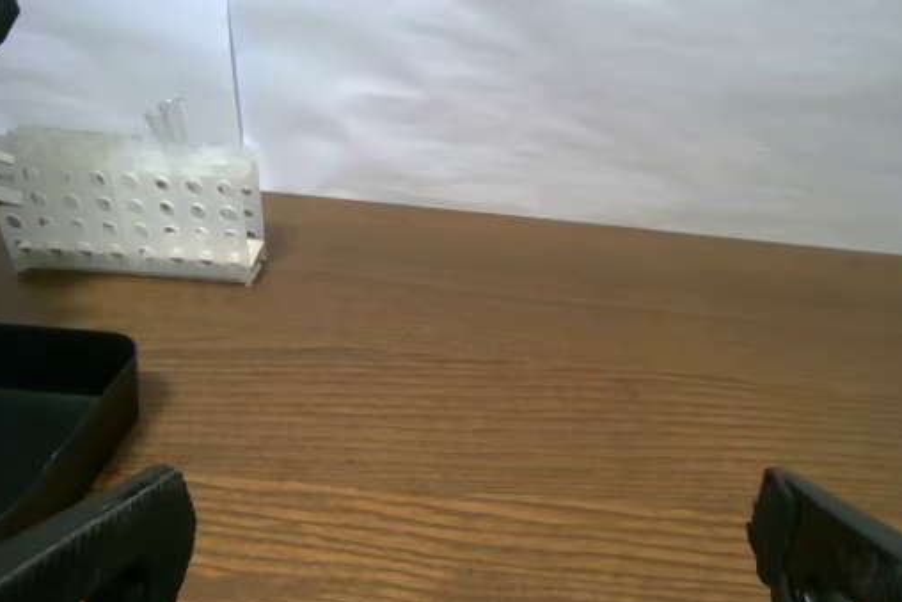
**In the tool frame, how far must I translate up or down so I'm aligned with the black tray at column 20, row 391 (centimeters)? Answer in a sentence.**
The TCP, moving up or down in the gripper's own frame to center on the black tray at column 20, row 391, needs to go 11.9 centimeters down.

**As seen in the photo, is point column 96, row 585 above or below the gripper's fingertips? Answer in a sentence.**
Point column 96, row 585 appears below the gripper's fingertips in the photo.

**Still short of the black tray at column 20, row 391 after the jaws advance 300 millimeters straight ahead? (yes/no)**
No

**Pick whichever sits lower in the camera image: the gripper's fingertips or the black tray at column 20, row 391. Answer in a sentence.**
In the camera image, the gripper's fingertips appear lower than the black tray at column 20, row 391.

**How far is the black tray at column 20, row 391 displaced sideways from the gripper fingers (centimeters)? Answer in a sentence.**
The left-right offset of the black tray at column 20, row 391 with respect to the end effector is 26.5 centimeters to the left.

